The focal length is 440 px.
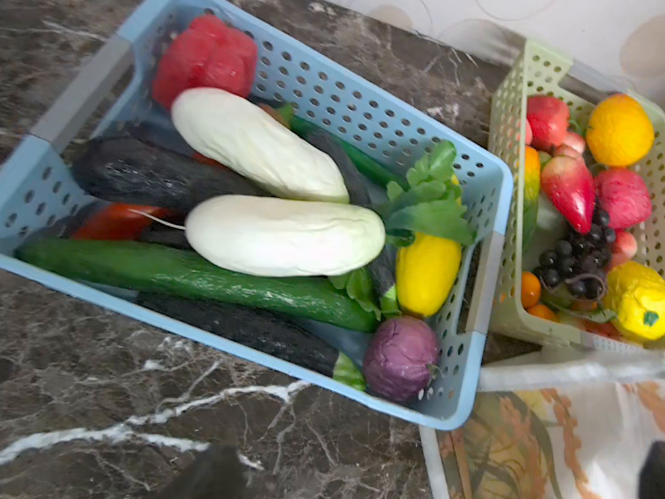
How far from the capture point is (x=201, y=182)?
12.14 inches

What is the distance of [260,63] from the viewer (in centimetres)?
36.0

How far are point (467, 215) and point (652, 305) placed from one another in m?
0.193

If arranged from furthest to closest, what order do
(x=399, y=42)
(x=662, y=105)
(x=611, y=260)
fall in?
(x=662, y=105) > (x=399, y=42) > (x=611, y=260)

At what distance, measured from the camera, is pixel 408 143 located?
0.379 metres

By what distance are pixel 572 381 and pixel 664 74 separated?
0.526 metres

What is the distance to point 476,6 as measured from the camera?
0.464 metres

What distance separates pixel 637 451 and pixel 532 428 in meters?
0.074

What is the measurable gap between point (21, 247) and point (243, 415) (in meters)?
0.163

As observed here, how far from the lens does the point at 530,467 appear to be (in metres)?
0.242

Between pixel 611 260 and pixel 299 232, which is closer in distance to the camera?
pixel 299 232

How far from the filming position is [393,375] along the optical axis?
1.056 ft

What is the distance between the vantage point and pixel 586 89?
0.433m

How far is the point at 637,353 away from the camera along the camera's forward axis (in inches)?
6.97

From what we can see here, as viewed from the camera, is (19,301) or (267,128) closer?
(267,128)

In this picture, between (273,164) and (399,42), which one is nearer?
(273,164)

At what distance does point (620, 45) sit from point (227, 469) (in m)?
0.608

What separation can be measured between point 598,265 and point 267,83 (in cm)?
35.0

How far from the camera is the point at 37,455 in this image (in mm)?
314

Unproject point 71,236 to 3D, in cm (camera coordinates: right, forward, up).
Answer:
(-16.1, 32.9, 0.9)

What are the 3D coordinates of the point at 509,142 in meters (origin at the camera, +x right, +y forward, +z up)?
(0.174, 0.399, 0.099)

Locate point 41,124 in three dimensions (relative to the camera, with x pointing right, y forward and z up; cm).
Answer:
(-15.5, 28.3, 6.6)

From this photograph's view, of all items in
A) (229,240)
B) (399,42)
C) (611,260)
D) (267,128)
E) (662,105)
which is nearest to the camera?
(229,240)
